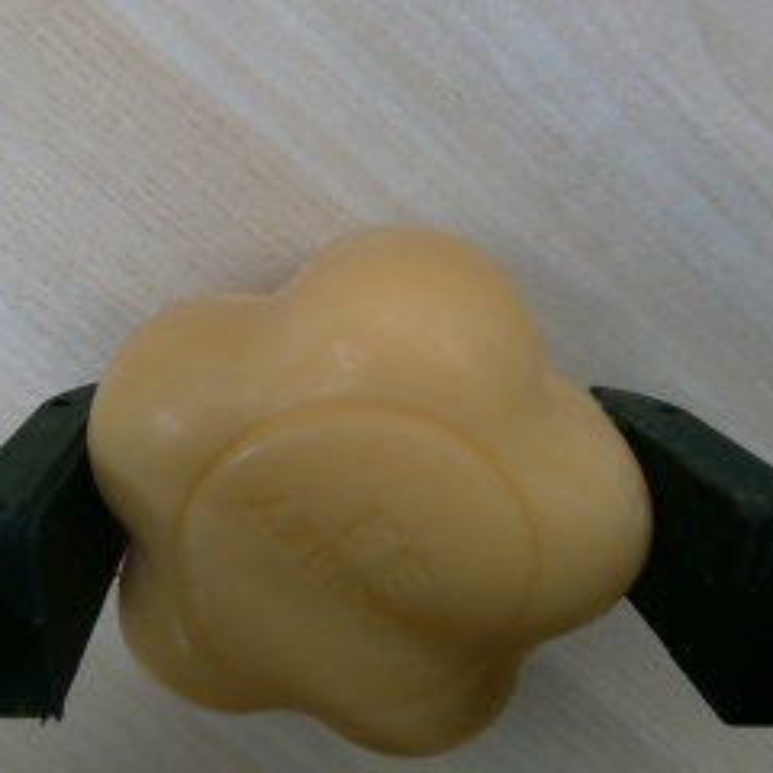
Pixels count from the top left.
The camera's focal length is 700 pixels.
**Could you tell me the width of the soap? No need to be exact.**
5 centimeters wide.

